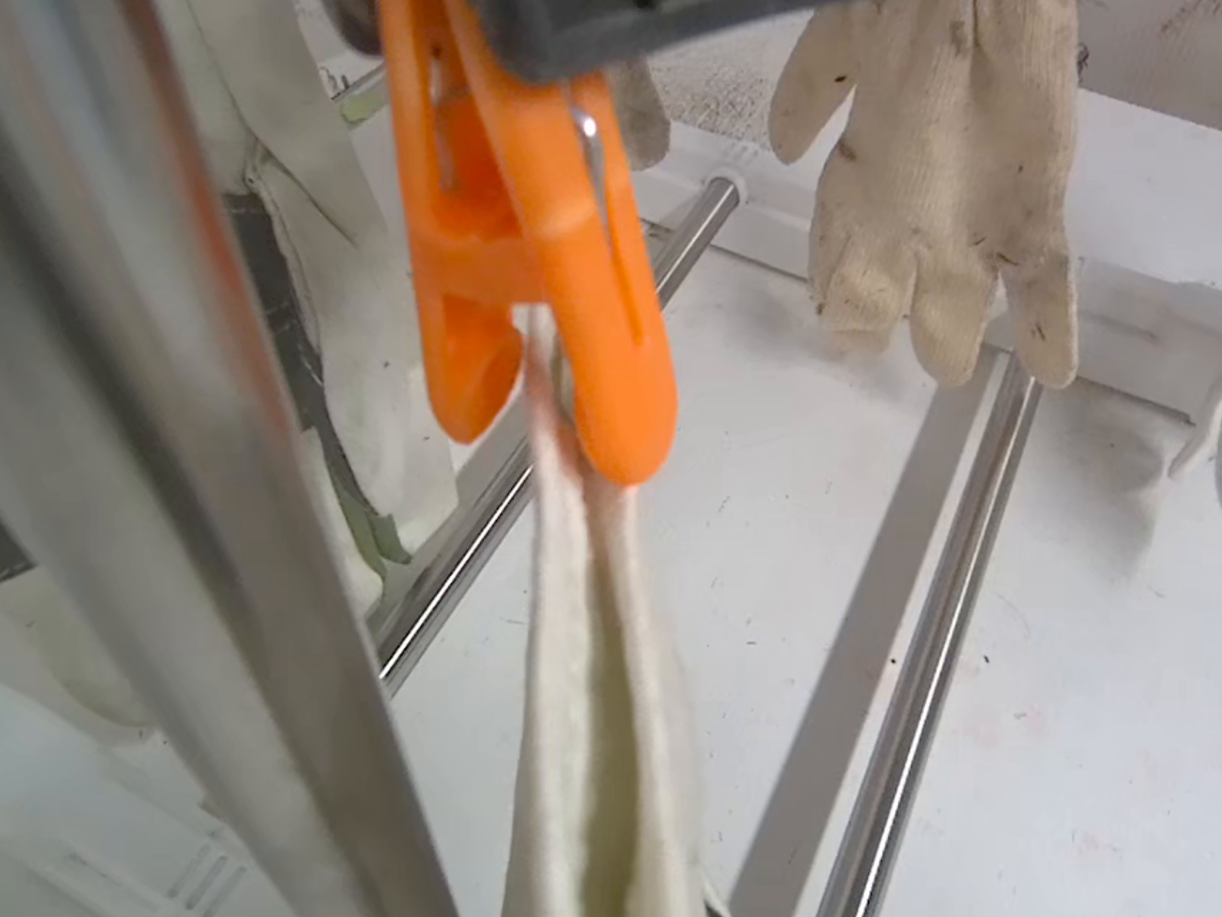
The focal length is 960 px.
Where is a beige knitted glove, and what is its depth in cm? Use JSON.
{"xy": [945, 154], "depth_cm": 32.1}
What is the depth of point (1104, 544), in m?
0.386
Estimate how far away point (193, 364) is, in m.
0.064
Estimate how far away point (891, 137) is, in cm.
32.6
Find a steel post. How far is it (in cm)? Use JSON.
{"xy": [116, 242], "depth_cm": 5.6}
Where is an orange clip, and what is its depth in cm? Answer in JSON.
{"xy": [547, 242], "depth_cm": 8.4}
